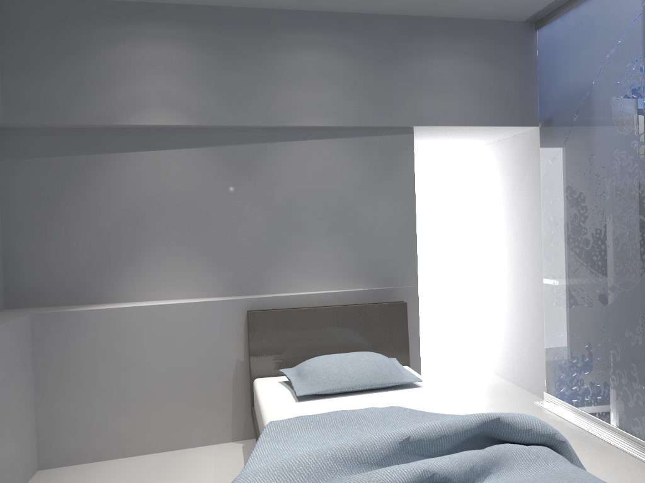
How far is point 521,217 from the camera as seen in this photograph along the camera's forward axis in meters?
4.33

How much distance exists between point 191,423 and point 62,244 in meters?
1.36

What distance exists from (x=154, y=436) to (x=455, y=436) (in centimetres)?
205

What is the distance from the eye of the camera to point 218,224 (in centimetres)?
362

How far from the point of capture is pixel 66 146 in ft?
11.3

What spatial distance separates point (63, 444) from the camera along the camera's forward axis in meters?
3.22

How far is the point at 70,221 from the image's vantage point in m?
3.45

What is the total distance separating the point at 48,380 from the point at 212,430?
1000 millimetres

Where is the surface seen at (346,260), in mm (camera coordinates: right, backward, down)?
(164, -3779, 130)

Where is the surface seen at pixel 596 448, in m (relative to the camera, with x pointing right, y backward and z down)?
(1.58, -3.22, 1.19)

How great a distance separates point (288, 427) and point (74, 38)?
103 inches

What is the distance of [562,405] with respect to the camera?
386 cm

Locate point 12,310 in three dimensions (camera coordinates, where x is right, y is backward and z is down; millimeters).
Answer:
(-1832, -3305, 412)

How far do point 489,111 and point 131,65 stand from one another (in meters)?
2.41

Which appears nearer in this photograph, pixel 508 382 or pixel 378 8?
pixel 378 8

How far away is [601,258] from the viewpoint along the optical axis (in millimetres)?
3404

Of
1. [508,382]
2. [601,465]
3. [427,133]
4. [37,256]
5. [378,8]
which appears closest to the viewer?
[601,465]

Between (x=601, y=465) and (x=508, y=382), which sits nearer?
(x=601, y=465)

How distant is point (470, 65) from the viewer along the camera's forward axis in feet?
12.8

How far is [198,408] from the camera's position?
344 cm

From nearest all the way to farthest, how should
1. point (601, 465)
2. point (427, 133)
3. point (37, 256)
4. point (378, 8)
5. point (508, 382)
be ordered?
point (601, 465)
point (37, 256)
point (378, 8)
point (427, 133)
point (508, 382)

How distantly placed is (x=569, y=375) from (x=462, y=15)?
8.40 ft

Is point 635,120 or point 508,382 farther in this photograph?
point 508,382
